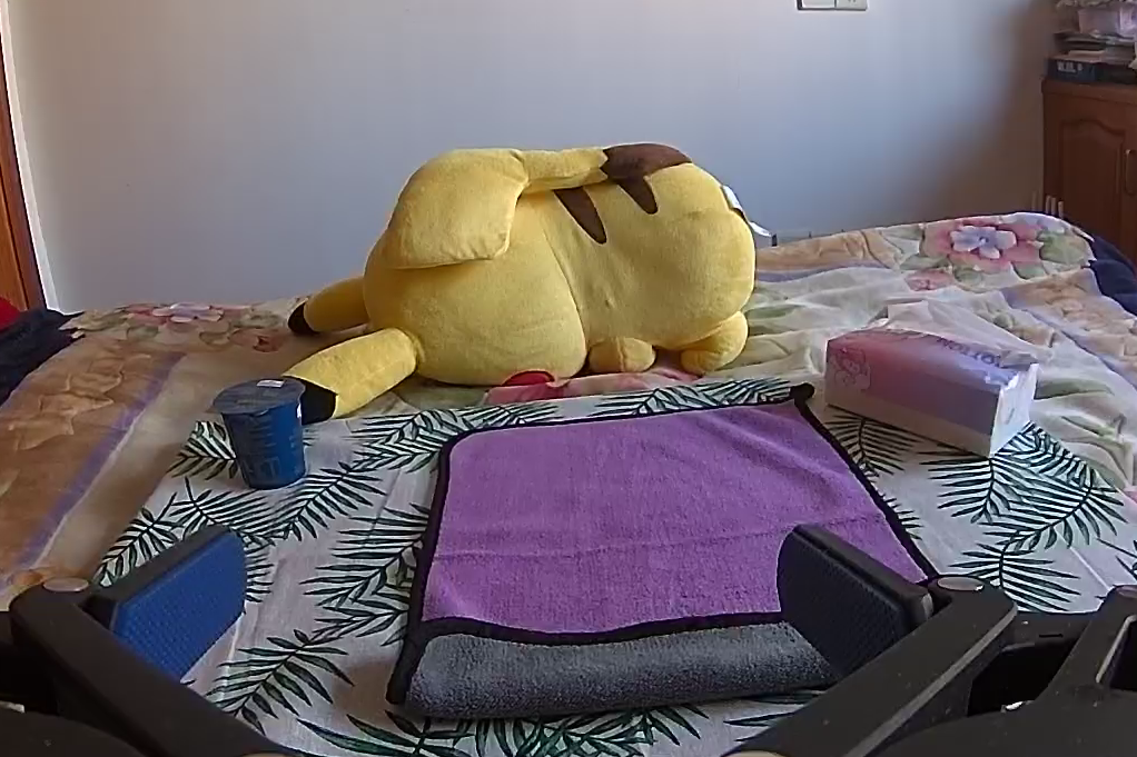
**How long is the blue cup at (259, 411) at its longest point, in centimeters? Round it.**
About 8 cm.

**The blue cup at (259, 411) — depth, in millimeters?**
About 562 mm.

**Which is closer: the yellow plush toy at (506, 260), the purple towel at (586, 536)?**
The purple towel.

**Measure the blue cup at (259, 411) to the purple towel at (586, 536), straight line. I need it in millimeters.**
About 245 mm.

